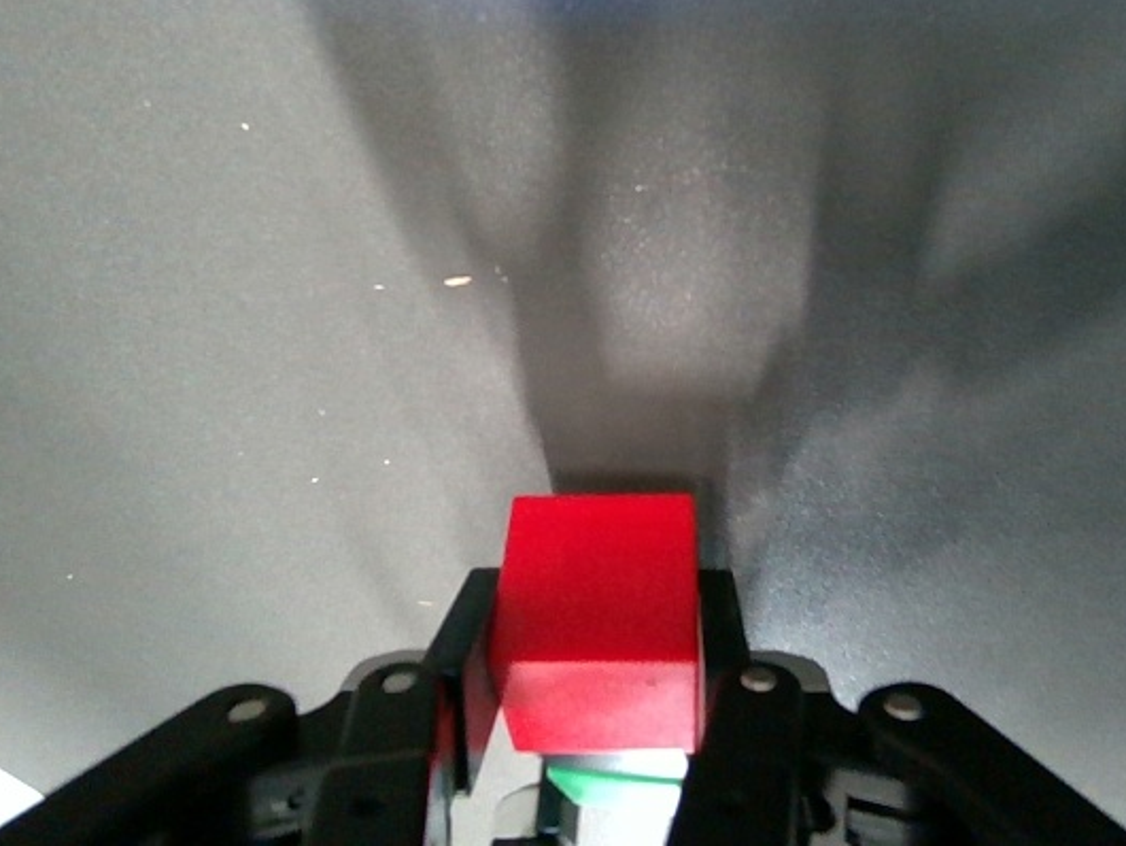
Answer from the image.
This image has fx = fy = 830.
Now find how far the green cube at (621,789) is from the red cube at (598,611). (Unit: cm) Round it. Answer: 6 centimetres
i wonder if the red cube at (598,611) is wider than 7 centimetres
Reply YES or NO. Answer: NO
Give me the range from the camera to the green cube at (621,789). (Unit: cm) Round it. Answer: 16 centimetres
